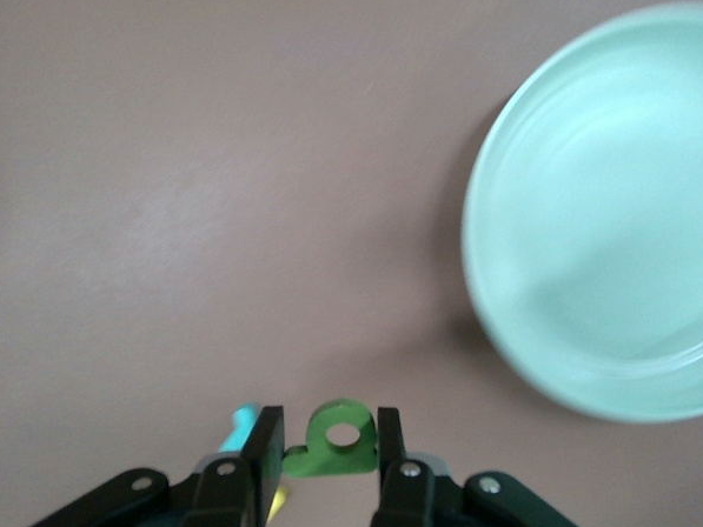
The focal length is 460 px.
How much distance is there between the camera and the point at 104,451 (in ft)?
0.872

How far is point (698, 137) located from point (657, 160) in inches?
0.93

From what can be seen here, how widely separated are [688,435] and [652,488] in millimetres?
37

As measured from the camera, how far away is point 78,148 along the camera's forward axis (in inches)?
9.72

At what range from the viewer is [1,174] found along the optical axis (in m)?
0.250

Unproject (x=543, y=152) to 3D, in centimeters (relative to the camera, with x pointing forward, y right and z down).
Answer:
(23.4, 10.0, -5.8)

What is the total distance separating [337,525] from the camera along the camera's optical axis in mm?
267

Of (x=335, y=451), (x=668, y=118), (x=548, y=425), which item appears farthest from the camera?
(x=548, y=425)

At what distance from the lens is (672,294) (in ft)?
0.793

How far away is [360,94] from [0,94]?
7.52 inches

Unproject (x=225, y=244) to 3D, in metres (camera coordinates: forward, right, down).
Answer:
(0.250, -0.069, -0.011)

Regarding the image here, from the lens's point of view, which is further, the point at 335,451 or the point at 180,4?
the point at 180,4

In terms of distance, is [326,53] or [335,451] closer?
[335,451]

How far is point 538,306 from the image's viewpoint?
0.794 ft

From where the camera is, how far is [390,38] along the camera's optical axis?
0.773ft

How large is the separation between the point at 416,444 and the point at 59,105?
0.885 ft

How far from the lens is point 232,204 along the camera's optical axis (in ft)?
0.812

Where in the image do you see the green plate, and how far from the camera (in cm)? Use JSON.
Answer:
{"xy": [607, 209], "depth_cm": 23.8}
